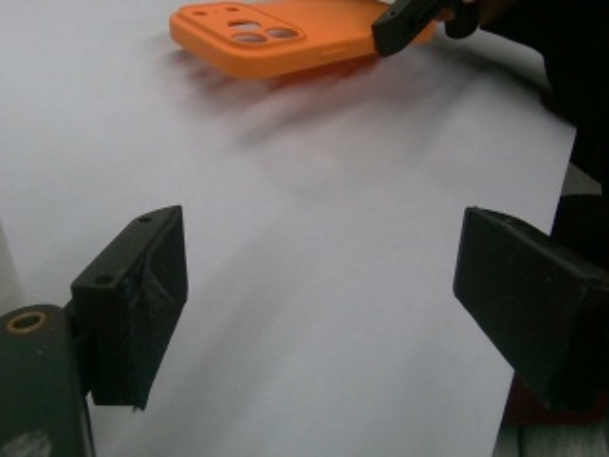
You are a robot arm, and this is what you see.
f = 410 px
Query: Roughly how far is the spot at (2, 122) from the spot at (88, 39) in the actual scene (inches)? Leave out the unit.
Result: 2.9
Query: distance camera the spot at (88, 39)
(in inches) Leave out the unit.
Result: 8.3
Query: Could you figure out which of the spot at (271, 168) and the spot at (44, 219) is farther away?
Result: spot at (271, 168)
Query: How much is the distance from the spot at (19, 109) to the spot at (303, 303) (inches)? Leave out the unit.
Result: 5.9
